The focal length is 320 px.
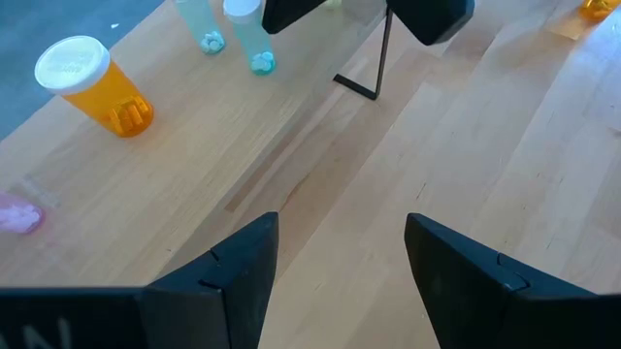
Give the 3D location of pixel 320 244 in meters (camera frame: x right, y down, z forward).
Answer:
(0.008, 0.077, 0.356)

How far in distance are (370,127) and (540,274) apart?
13.99 inches

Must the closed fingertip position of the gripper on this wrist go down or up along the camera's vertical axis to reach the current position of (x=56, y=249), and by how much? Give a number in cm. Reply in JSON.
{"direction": "down", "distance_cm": 3.4}

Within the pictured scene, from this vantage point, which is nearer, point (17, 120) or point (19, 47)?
point (17, 120)

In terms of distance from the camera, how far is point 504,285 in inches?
2.37

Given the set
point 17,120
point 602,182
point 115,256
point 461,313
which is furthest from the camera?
point 17,120

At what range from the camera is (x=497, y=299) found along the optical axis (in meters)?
0.061

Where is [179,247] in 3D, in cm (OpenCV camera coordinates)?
(-9.3, 4.9, 21.8)

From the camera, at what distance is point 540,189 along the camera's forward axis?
0.357 meters

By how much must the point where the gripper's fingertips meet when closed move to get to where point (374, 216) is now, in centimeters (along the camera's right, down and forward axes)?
(6.0, 2.6, 25.3)

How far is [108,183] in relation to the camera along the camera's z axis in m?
0.243

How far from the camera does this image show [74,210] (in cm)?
23.7

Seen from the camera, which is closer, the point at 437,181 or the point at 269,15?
the point at 269,15

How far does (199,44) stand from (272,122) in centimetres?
10.8

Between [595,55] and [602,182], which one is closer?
[602,182]

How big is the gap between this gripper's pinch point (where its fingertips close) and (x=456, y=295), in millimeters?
43

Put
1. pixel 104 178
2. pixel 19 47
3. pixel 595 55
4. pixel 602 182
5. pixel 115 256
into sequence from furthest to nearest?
pixel 19 47
pixel 595 55
pixel 602 182
pixel 104 178
pixel 115 256

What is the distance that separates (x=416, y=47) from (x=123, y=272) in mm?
449

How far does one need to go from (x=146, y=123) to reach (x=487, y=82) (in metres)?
0.415

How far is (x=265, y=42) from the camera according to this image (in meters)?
0.249

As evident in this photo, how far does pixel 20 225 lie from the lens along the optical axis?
227 millimetres

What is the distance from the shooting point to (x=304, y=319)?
327 mm

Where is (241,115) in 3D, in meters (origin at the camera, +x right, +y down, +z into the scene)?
(-0.059, -0.050, 0.255)

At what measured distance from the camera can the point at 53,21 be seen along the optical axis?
1.808m

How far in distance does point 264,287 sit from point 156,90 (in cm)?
24.6

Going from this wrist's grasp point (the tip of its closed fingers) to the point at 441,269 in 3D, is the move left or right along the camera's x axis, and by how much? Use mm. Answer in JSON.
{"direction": "right", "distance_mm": 23}

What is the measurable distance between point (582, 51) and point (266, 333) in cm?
54.5
